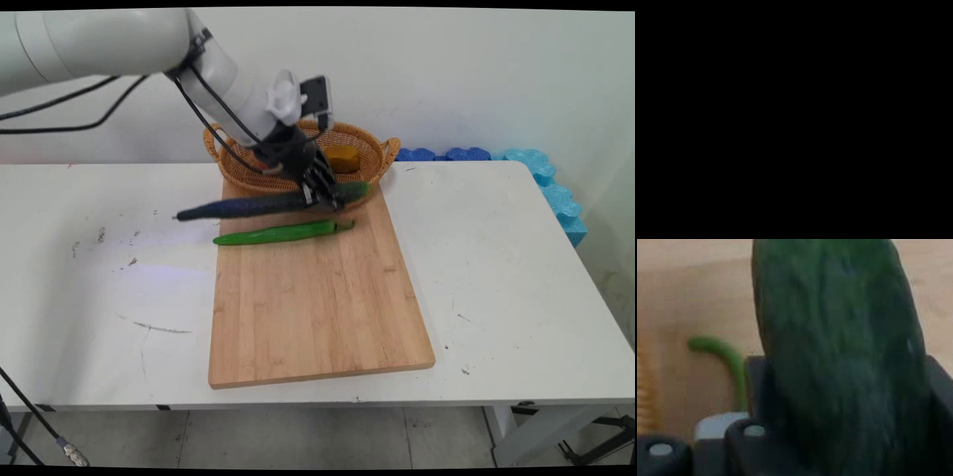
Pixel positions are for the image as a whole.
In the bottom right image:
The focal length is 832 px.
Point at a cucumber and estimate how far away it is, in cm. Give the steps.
Position in the image: (840, 322)
Edge pixels: (767, 359), (918, 323)
Span in pixels = √((918 - 767)² + (359 - 323)²) = 155 px
Physical span ≈ 3.1 cm
Depth = focal length × physical span / span in pixels = 832 × 3.1 / 155 = 16.6 cm
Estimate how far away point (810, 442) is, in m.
0.158
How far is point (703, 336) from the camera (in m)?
0.331
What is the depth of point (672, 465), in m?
0.140
